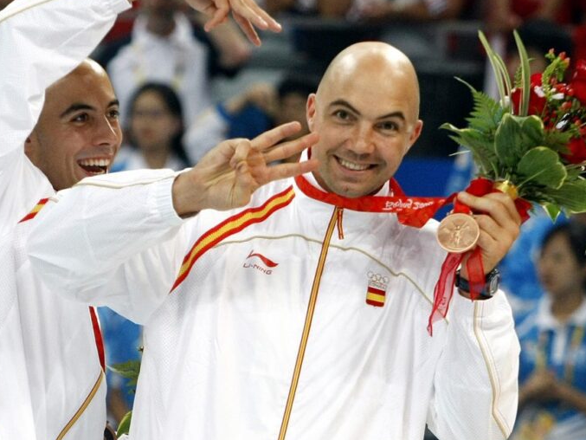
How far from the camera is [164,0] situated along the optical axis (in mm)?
18393

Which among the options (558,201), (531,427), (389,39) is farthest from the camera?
(389,39)

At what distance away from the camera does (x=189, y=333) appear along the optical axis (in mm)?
8630

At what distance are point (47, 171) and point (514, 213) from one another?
2584mm

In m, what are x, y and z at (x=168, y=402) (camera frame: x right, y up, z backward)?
(-0.37, -0.54, -8.61)

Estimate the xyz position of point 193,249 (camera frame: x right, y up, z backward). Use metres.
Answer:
(-0.30, -0.09, -8.83)

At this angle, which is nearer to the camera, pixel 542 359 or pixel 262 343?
pixel 262 343

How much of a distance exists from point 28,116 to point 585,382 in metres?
8.07

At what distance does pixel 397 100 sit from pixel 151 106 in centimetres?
945

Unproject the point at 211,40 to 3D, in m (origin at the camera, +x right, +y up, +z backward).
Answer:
(-0.52, 1.14, -18.49)

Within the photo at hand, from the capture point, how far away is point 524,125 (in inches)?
311

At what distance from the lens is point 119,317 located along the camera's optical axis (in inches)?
605

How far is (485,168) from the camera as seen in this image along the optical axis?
26.6ft

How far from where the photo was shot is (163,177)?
819cm

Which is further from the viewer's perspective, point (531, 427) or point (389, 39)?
point (389, 39)

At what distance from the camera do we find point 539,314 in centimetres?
1648

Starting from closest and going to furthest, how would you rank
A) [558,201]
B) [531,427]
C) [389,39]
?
[558,201], [531,427], [389,39]

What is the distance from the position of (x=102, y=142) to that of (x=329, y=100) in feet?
4.66

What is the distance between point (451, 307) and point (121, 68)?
10348mm

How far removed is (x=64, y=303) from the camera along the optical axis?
9.23 metres

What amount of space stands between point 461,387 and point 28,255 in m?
1.33

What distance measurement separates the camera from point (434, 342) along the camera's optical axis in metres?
8.51

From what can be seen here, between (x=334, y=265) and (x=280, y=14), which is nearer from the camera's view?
(x=334, y=265)
